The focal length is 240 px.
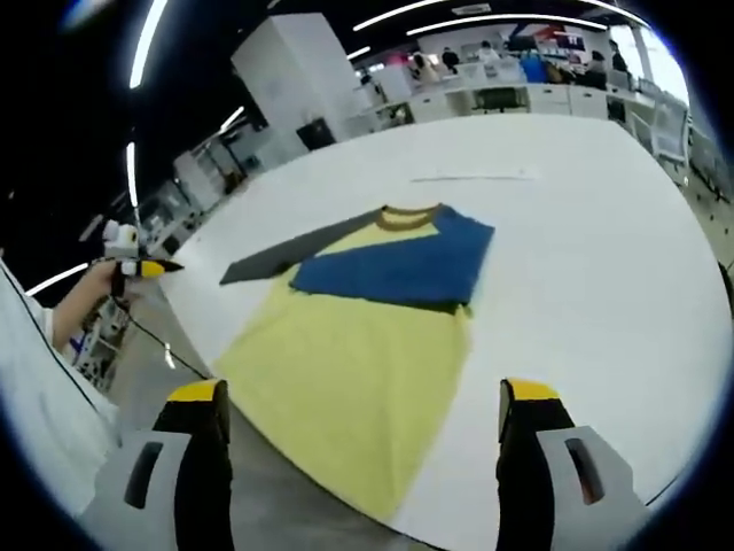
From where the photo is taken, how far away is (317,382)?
0.27m

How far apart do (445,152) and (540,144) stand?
11.14 inches

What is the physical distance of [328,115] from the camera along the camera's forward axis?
8.035 feet

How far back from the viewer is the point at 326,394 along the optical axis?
10.14 inches

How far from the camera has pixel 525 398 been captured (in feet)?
0.24

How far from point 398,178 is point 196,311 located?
2.152 feet

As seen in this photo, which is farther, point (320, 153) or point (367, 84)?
point (367, 84)

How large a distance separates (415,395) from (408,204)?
36.6 centimetres

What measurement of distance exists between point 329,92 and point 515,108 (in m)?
2.31

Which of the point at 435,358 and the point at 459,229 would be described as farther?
the point at 459,229

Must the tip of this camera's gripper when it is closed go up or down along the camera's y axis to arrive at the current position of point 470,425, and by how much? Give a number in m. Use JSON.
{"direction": "down", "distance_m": 0.080}

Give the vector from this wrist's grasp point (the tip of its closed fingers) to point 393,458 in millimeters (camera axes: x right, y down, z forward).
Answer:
(18, 114, 50)

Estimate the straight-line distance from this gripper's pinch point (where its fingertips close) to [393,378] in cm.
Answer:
12.6

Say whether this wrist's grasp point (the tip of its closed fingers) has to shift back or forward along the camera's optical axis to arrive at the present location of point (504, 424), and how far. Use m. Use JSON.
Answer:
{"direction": "back", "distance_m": 0.053}

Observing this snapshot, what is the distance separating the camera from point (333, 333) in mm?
320

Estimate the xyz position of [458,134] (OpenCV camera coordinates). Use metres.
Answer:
(0.320, -0.473, 0.673)

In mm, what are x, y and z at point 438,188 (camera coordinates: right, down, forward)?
(159, -183, 471)

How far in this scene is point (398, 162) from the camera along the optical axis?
26.18 inches

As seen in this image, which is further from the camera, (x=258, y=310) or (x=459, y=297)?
(x=258, y=310)

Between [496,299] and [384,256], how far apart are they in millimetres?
186

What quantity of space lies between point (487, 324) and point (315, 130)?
285.8 cm

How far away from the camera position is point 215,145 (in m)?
4.57

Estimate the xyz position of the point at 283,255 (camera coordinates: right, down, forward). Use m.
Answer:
(-0.180, -0.047, 0.537)

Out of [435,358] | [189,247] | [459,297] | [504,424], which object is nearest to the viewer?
[504,424]

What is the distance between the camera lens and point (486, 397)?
0.19 m

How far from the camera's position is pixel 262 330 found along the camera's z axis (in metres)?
0.39

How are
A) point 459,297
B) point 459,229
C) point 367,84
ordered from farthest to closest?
point 367,84 > point 459,229 > point 459,297
